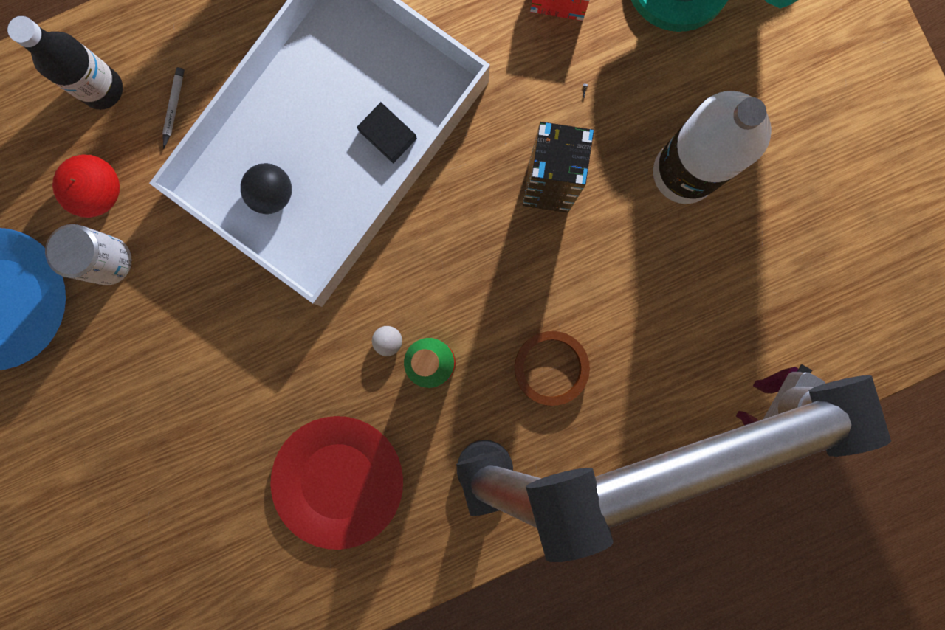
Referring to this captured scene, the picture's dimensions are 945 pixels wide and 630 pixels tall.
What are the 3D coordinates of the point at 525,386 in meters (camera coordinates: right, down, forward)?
(0.069, 0.094, 1.265)

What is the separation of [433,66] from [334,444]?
0.527 m

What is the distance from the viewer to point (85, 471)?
1284 millimetres

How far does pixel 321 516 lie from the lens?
1276 mm

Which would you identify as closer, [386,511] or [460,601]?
[386,511]

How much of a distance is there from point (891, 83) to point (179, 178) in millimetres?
970

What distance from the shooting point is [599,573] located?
7.050ft

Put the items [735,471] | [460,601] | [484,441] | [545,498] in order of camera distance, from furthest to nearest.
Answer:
1. [460,601]
2. [484,441]
3. [735,471]
4. [545,498]

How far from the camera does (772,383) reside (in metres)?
1.126

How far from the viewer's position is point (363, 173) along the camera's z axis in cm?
130.0

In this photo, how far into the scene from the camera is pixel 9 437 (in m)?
1.286

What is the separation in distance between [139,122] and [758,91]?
2.762 feet

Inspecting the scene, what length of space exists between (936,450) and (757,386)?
1228mm

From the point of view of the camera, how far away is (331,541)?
1.265 m

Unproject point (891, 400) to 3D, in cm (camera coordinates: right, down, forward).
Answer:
(94.3, 19.2, 216.7)

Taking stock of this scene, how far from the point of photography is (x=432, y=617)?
214.4 cm

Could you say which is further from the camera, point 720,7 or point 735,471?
point 720,7
